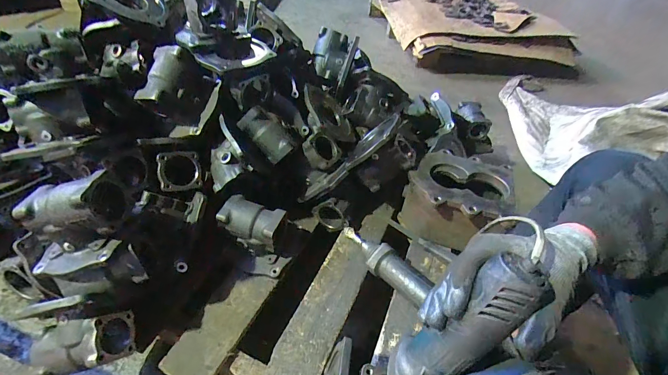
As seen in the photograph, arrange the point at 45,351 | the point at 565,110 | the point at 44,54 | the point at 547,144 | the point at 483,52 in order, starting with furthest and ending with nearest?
the point at 483,52 > the point at 565,110 > the point at 547,144 > the point at 44,54 > the point at 45,351

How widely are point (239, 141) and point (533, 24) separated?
1.777m

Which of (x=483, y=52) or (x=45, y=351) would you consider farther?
(x=483, y=52)

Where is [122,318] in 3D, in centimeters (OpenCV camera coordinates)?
(-34.9, 21.7, 53.8)

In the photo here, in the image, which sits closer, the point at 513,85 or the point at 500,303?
the point at 500,303

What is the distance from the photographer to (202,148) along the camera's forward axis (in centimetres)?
70.4

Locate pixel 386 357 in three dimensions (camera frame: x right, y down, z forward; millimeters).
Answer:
(93, 301, 578)

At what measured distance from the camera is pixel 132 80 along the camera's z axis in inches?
29.85

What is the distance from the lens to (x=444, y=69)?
1.701 m

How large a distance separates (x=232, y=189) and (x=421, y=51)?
50.48 inches

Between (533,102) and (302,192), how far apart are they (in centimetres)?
128.1

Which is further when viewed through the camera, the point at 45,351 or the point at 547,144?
the point at 547,144

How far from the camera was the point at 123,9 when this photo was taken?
0.733m

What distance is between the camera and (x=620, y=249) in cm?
33.0

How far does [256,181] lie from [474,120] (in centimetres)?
69.5

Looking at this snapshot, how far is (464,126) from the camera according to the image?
100.1 centimetres

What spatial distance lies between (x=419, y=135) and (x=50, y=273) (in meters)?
0.839

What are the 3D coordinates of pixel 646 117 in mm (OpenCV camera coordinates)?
(995, -223, 1039)

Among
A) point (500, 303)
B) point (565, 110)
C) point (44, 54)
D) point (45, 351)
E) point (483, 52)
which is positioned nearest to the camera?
point (500, 303)

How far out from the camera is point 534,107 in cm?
145.2

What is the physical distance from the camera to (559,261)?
1.017 feet

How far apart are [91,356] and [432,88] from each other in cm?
158.2

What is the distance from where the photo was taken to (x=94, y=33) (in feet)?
2.428
